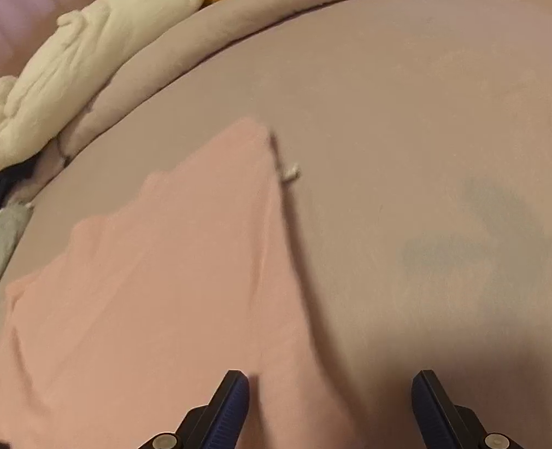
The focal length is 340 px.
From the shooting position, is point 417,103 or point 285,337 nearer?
point 285,337

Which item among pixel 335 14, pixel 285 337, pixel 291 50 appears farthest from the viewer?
pixel 335 14

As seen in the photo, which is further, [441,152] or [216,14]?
[216,14]

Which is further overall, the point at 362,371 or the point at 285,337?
the point at 285,337

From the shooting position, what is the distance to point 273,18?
465mm

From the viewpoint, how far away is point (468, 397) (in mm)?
94

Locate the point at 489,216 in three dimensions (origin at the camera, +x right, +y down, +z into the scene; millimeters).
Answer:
(97, -8, 133)

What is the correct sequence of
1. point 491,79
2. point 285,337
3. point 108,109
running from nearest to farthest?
1. point 285,337
2. point 491,79
3. point 108,109

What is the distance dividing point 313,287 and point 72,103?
59.6 centimetres

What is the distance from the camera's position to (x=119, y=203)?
32.2cm

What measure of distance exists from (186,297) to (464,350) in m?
0.14

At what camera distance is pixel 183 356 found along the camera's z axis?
0.16 m

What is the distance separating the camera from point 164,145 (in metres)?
0.35

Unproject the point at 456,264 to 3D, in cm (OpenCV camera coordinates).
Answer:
(7.6, 1.5, 12.8)

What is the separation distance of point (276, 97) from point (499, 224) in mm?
227

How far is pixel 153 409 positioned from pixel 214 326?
0.186 feet

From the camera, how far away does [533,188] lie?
13.0cm

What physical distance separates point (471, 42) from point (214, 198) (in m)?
0.26

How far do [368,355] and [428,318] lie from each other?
1.13 inches

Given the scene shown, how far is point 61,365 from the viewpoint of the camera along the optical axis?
209 millimetres

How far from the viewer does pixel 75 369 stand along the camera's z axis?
19.8 centimetres

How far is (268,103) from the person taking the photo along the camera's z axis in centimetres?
29.4

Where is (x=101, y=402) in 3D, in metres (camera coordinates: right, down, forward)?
(-0.115, 0.102, 0.169)
